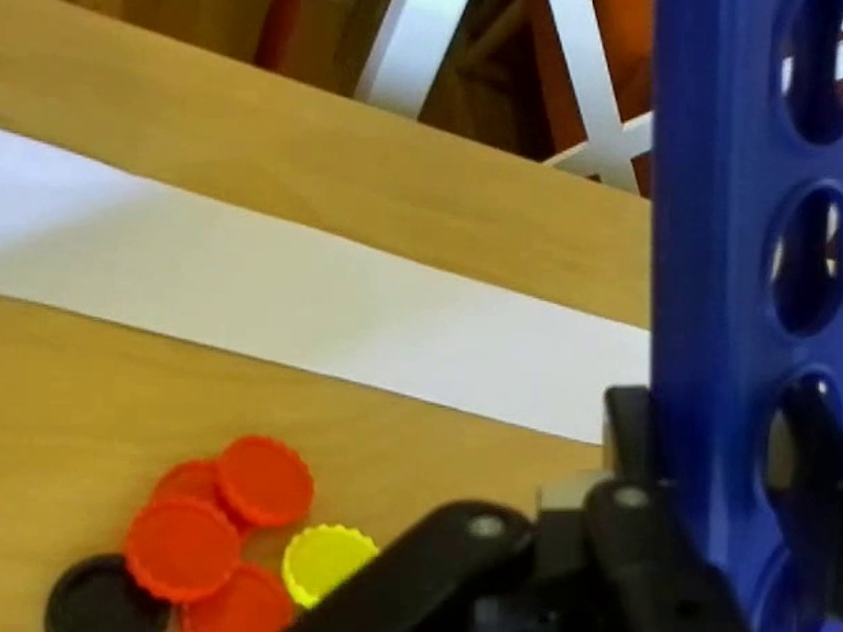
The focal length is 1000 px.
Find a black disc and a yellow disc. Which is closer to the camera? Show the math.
Black disc: pixel (108, 619), depth ≈ 26.6 cm
Yellow disc: pixel (333, 550), depth ≈ 30.7 cm
Depths: 26.6 < 30.7
Answer: black disc
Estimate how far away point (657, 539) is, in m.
0.12
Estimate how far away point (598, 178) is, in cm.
70.8
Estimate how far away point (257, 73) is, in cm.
44.7
